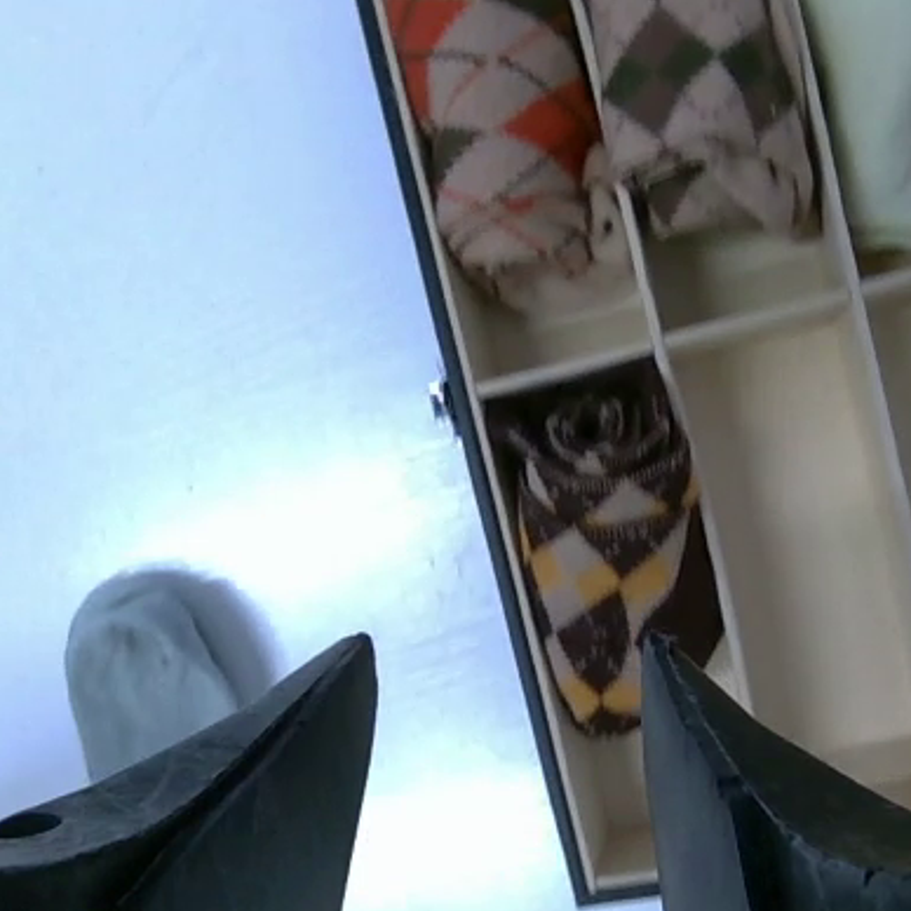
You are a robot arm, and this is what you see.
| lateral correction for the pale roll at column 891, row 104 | right |
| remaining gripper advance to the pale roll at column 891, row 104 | 18.8 centimetres |
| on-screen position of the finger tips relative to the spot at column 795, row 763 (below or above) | above |
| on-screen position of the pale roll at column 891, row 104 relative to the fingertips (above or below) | above |
